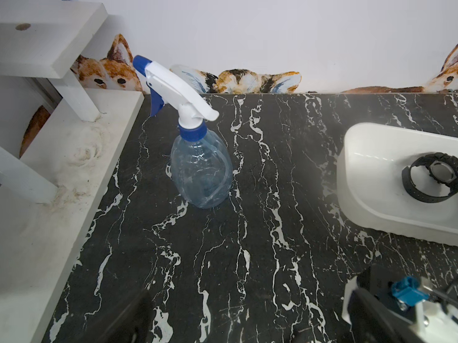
Relative to the gripper's fingertips, the more distant of the spray bottle at pixel (199,168) and the white storage box at pixel (376,154) is the white storage box.
from the camera's view, the spray bottle at pixel (199,168) is, relative to the black watch at pixel (434,176), on the left.
